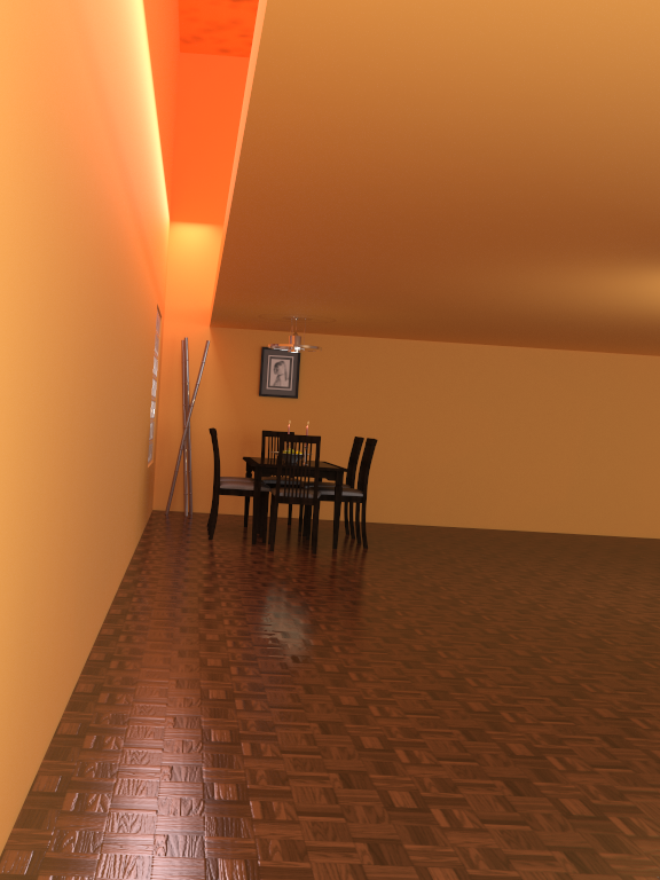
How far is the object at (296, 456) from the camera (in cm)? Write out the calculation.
Endpoints: (268, 458), (311, 457)
Real size ≈ 32.8 cm
Size in pixels = sqrt((311 - 268)^2 + (458 - 457)^2) = 43 px
Focal length ≈ 1020 px
Depth = focal length * real size / size in pixels = 1020 * 32.8 / 43 = 778.0 cm
